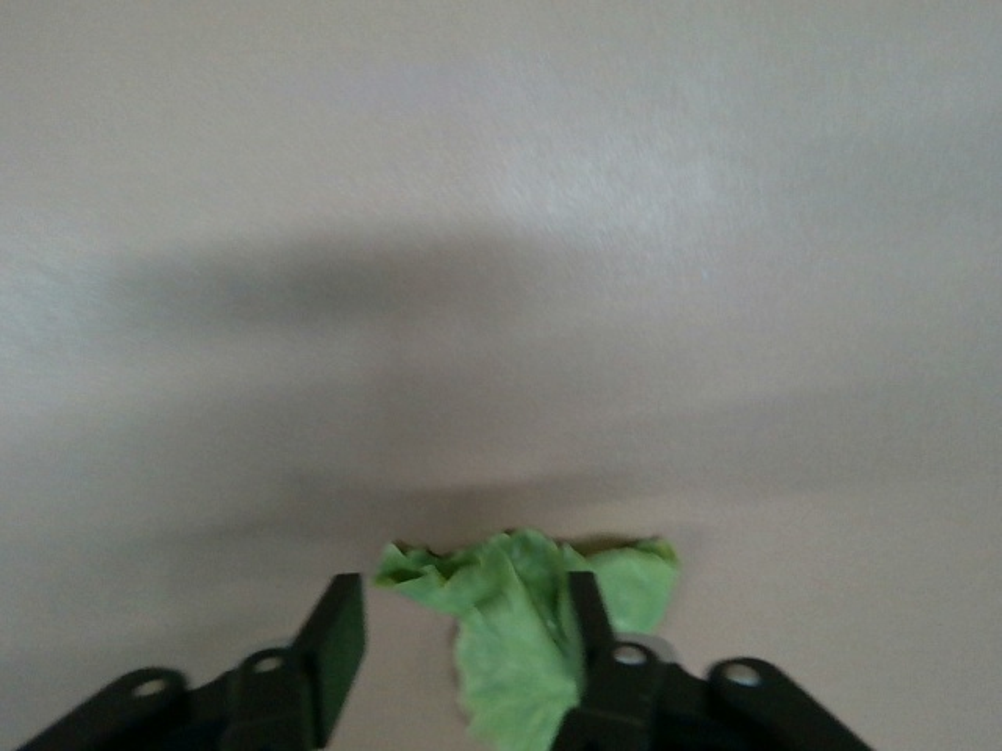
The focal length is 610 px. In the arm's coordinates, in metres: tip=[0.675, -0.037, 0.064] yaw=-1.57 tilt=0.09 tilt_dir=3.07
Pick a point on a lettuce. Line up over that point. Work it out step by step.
Lettuce: pixel (525, 610)
Spot straight below the gripper: (474, 507)
Gap right in the picture ≈ 0.018 m
Gap up in the picture ≈ -0.035 m
Picture right, in the arm's axes = (cos(yaw), sin(yaw)) = (cos(-1.57), sin(-1.57)) = (0.001, -1.000)
Picture up, in the arm's axes = (-sin(yaw), cos(yaw)) = (1.000, 0.001)
Move = gap right × picture right + gap up × picture up = 0.018 × (0.001, -1.000) + (-0.035) × (1.000, 0.001) = (-0.035, -0.018) m
Target = tip + move = (0.675, -0.037) + (-0.035, -0.018) = (0.640, -0.055) m
Distance to move = √((-0.035)² + (-0.018)²) = 0.039 m
Lined up already (within 0.02 m)? 0.039 ≥ 0.02, so no
